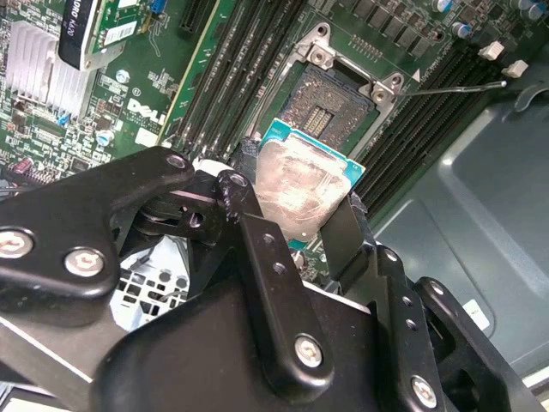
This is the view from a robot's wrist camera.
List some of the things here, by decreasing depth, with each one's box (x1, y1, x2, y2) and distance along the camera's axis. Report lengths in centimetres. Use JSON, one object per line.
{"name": "black memory slot", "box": [193, 2, 278, 153], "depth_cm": 21.5}
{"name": "green motherboard", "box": [0, 0, 549, 214], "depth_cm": 20.4}
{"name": "black memory slot", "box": [214, 0, 305, 158], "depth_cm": 20.3}
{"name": "silver heat sink", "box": [6, 21, 95, 117], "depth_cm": 20.0}
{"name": "black memory slot", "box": [177, 0, 250, 149], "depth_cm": 19.4}
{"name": "white plastic connector", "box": [502, 60, 528, 78], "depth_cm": 19.1}
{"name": "white plastic connector", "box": [478, 41, 504, 61], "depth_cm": 18.5}

